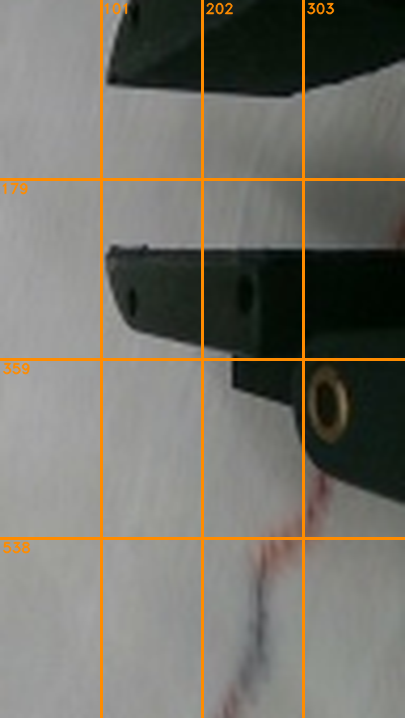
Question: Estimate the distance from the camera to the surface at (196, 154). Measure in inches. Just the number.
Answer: 5

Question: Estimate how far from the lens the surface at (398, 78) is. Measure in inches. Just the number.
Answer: 5

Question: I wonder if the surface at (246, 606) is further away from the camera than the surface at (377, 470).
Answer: Yes

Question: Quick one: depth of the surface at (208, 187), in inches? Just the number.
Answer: 5

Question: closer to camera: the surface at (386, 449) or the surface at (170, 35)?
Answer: surface at (386, 449)

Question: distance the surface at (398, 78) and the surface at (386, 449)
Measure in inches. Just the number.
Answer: 3

